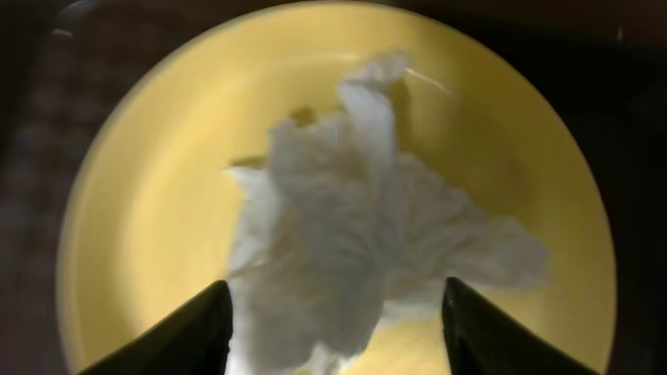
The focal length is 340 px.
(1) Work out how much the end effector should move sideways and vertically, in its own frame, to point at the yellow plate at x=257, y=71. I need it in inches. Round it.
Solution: 1 in to the left, 2 in up
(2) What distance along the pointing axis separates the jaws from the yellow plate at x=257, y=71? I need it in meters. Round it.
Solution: 0.07 m
